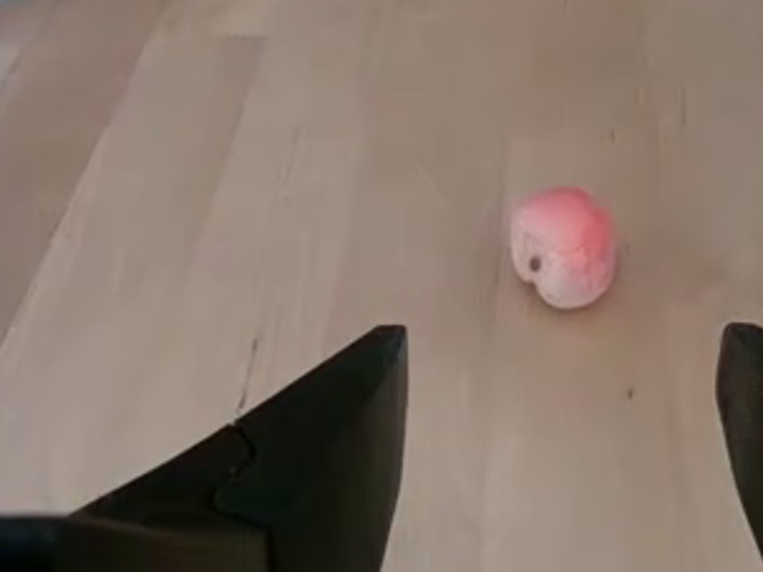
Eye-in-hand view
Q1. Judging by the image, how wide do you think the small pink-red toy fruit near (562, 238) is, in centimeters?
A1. about 2.8 cm

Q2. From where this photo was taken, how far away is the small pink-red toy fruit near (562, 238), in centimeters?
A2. about 21.5 cm

